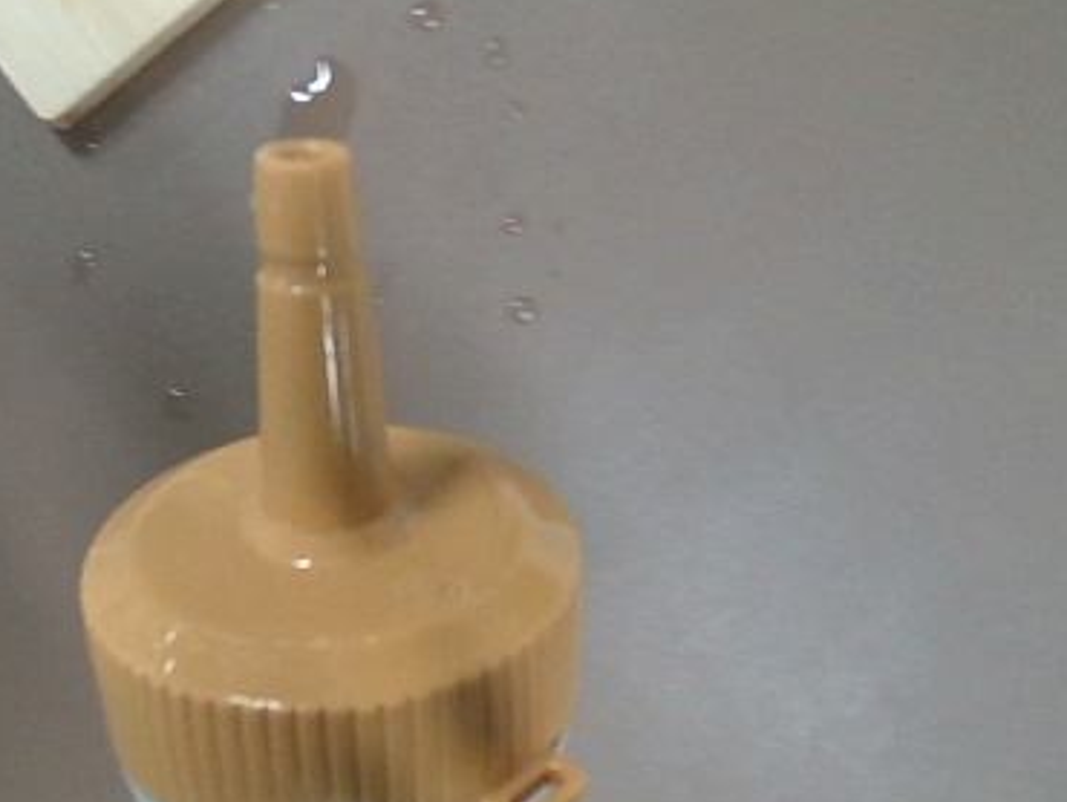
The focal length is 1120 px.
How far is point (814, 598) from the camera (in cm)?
40.5
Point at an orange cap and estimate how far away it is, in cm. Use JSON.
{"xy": [330, 610], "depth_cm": 10.3}
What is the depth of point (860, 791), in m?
0.407
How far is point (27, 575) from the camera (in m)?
0.426
